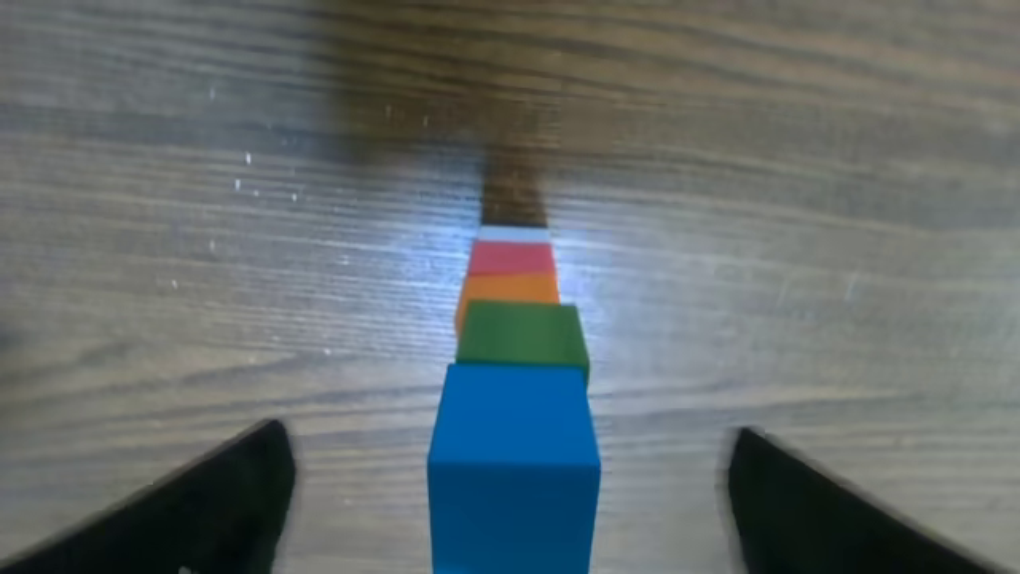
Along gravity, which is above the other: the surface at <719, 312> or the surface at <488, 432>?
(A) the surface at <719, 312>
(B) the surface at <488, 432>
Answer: B
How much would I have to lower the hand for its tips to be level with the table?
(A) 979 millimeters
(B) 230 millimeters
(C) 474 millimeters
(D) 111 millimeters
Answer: D
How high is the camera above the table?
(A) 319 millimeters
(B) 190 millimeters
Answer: B
